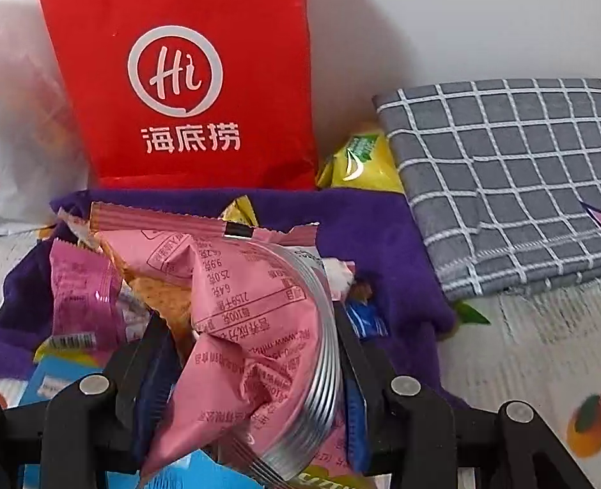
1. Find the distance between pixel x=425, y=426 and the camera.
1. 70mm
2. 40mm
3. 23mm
1.
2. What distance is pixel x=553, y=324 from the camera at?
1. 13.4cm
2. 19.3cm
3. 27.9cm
3.
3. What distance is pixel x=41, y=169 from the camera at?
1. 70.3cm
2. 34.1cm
2.
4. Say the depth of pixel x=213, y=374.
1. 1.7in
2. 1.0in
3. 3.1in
3.
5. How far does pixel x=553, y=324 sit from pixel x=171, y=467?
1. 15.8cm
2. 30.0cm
2.
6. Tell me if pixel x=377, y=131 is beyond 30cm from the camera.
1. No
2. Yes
2.
